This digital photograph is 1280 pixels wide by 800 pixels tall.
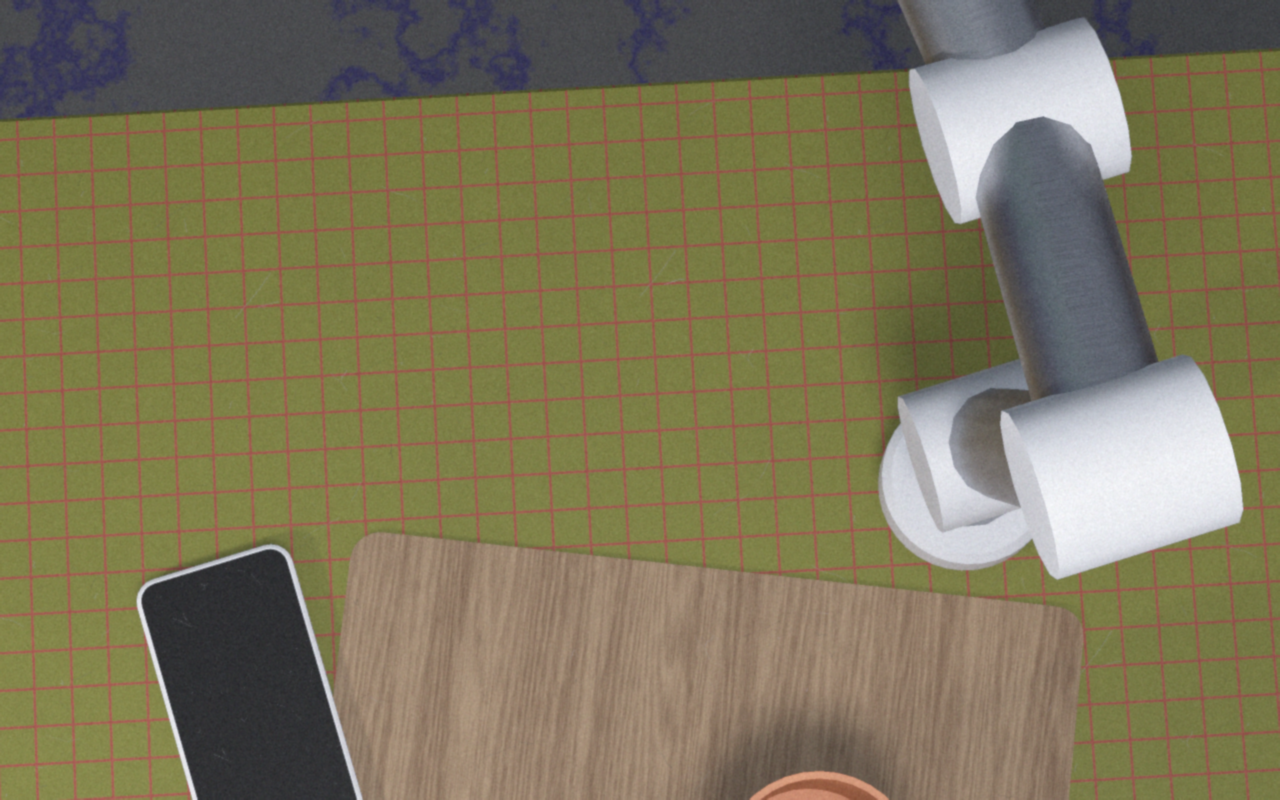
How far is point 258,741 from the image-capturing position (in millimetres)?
1609

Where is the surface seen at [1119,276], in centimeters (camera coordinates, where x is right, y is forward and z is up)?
(16.7, 123.6, 4.3)

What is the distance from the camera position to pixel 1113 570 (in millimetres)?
1631

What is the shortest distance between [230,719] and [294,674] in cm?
3.5

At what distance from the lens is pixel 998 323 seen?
1.648 metres

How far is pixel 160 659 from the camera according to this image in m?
1.615

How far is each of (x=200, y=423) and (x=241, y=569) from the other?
73 millimetres

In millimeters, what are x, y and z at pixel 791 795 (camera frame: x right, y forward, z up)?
(69, 1609, -180)

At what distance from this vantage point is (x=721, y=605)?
1.626m

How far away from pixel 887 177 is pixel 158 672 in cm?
40.8

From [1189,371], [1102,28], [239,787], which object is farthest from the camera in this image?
[1102,28]

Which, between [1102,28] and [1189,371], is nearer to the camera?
[1189,371]

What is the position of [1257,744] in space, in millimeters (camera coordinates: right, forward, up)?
(282, 1618, -157)

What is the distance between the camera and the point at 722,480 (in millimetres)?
1637

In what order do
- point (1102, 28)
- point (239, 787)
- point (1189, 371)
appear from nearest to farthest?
point (1189, 371), point (239, 787), point (1102, 28)

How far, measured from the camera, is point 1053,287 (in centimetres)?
123.1

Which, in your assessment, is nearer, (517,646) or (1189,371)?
(1189,371)

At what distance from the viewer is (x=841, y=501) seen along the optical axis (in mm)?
1636

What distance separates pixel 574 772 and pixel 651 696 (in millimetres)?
49

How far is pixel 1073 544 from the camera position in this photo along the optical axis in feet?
3.885

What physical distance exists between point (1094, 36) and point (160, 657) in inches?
22.19

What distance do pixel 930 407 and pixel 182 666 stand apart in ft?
1.241

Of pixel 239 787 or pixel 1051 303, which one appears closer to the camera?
pixel 1051 303
